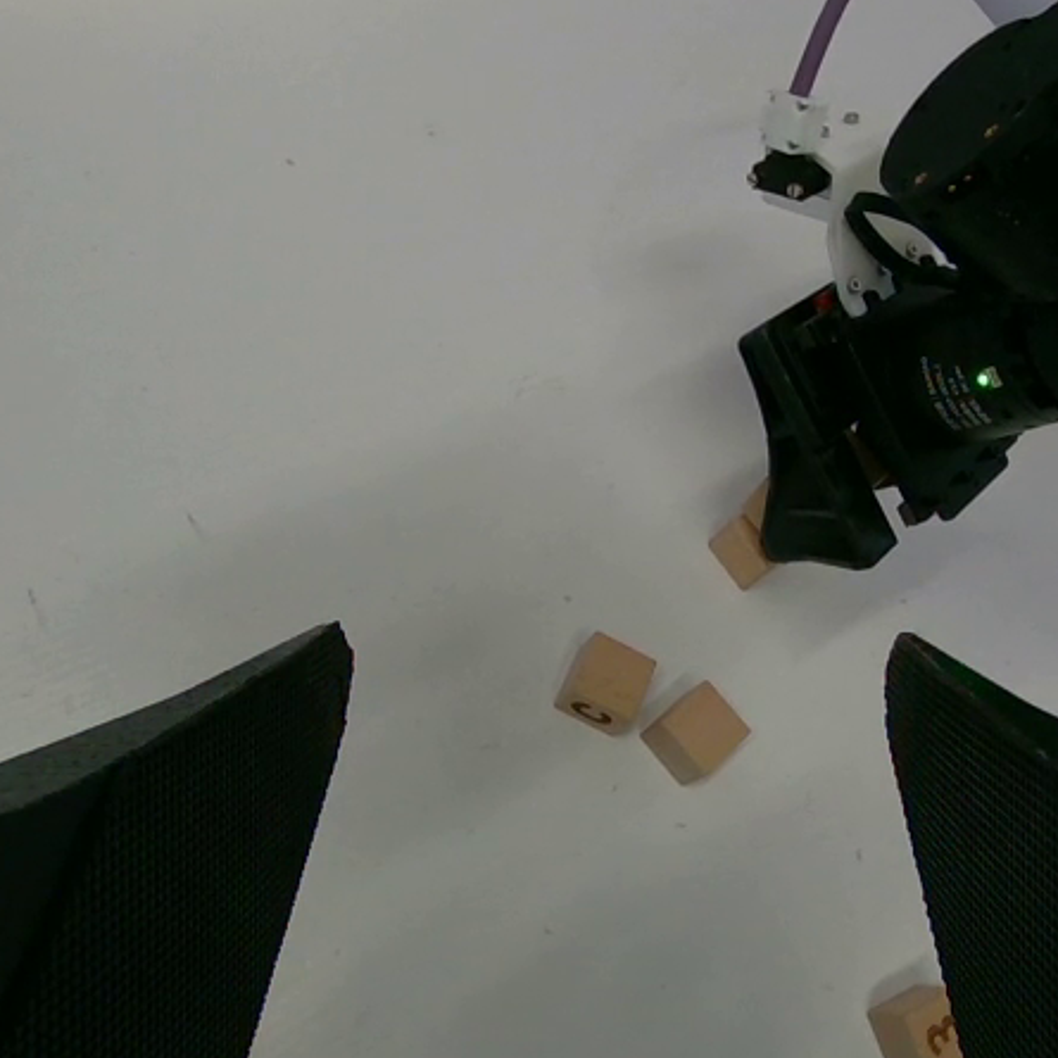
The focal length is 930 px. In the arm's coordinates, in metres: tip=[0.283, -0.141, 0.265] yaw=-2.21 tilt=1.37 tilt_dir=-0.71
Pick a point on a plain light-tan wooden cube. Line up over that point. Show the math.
Plain light-tan wooden cube: at (914, 1028)
Going straight down, the gripper lands at: (425, 858)
Gap right in the image: about 0.199 m
Gap up in the image: about -0.058 m
Image right, in the arm's axes = (cos(yaw), sin(yaw)) = (cos(-2.21), sin(-2.21)) = (-0.597, -0.803)
Image up, in the arm's axes = (-sin(yaw), cos(yaw)) = (0.803, -0.597)
Move = gap right * image right + gap up * image up = 0.199 * (-0.597, -0.803) + (-0.058) * (0.803, -0.597) = (-0.165, -0.125) m
Target = tip + move = (0.283, -0.141) + (-0.165, -0.125) = (0.118, -0.266) m
Length of the move = sqrt((-0.165)^2 + (-0.125)^2) = 0.207 m
Lined up to begin with (within 0.02 m)? 0.207 >= 0.02, so no
